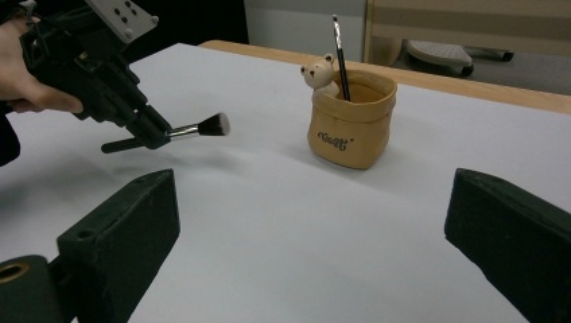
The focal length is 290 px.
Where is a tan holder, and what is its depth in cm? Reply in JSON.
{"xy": [349, 121], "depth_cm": 26.1}
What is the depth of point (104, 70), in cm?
27.6
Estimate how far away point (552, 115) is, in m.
0.34
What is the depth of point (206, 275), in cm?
22.2
